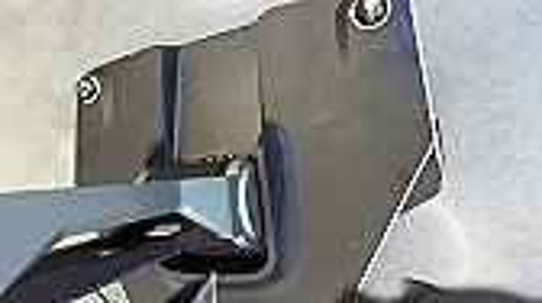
> Which is the far one, pixel (421,78) or pixel (140,78)?
pixel (140,78)
> From where this photo was taken, how far away is pixel (488,88) in mm? Number only.
579
> What distance is pixel (462,130) from the camera at in mm? Number only.
592
> Find the depth of pixel (488,111). (Unit: mm) Number only.
579
